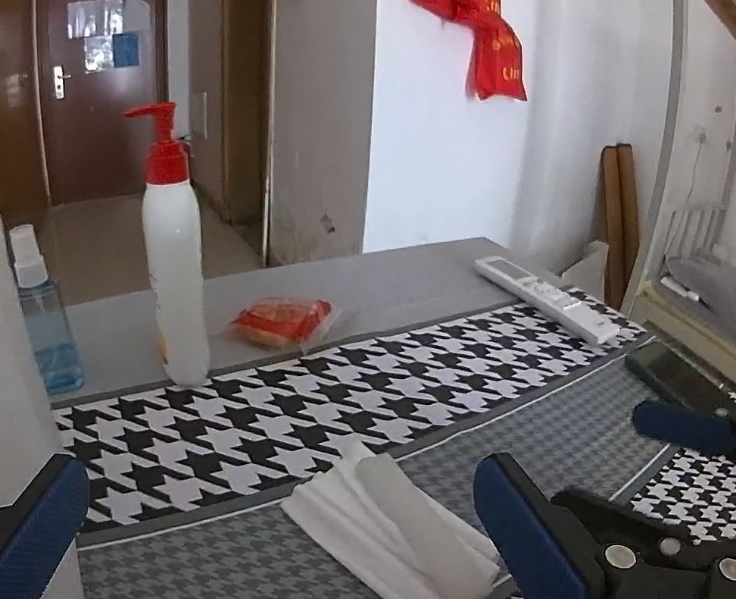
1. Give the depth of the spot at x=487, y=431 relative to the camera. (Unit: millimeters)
The camera is 317 millimeters from the spot at x=487, y=431.
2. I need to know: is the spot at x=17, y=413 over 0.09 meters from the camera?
Yep
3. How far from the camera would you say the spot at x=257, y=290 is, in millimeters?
I'd say 466 millimeters.
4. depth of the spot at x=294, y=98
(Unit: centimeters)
Around 174.0 centimeters.
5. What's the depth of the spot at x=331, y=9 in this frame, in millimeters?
Roughly 1361 millimeters.
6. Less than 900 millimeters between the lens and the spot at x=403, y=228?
Nope
